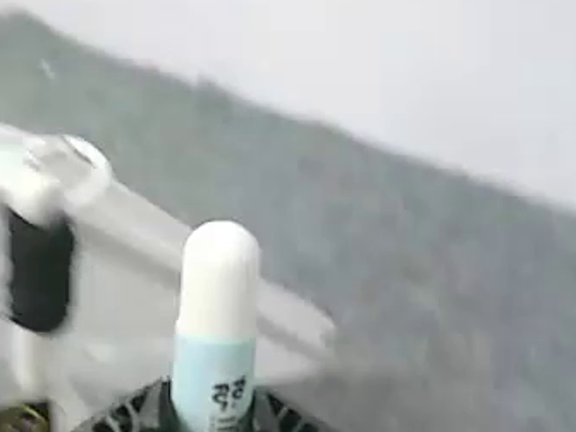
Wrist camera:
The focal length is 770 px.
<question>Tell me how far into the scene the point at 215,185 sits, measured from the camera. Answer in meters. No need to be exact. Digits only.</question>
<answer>0.53</answer>
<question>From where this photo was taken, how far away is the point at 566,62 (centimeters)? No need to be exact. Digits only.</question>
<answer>46</answer>
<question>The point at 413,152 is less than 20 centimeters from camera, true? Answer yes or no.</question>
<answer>No</answer>
